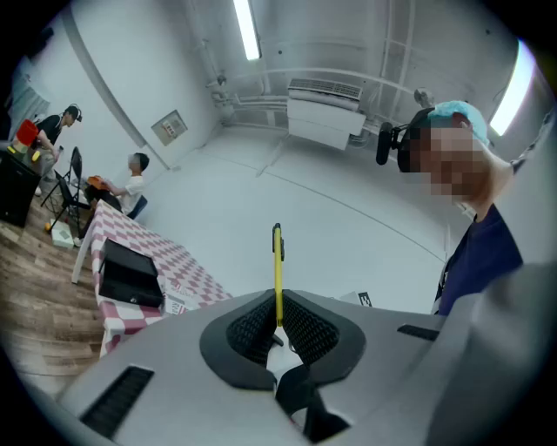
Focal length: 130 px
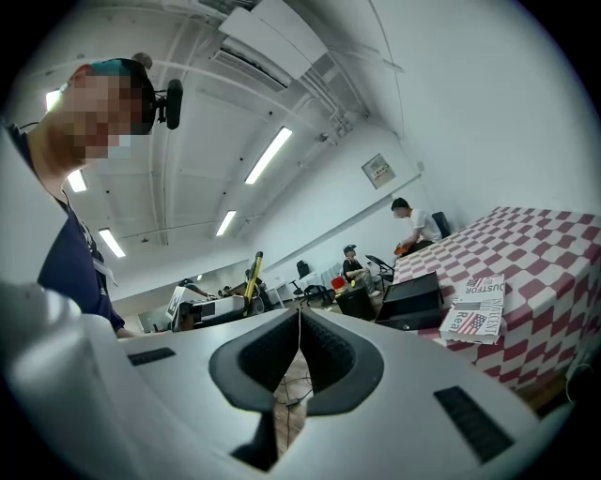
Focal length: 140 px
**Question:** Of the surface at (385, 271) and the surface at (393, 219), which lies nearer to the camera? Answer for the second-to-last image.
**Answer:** surface at (385, 271)

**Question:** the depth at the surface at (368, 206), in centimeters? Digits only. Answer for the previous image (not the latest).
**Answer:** 125.6

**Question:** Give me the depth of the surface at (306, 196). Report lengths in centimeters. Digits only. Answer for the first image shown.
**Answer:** 140.8

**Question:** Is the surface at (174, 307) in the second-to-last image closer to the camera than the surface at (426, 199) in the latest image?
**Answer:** yes

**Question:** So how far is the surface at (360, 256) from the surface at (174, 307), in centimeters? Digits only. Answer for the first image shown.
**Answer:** 133.2

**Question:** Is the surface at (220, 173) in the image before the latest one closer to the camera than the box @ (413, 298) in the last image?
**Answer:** no

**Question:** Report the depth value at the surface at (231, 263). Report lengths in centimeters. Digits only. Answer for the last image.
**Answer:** 476.2

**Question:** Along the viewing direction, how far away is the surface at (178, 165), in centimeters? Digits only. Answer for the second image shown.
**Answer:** 185.3

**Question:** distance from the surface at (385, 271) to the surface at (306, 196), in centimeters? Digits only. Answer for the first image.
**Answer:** 107.7

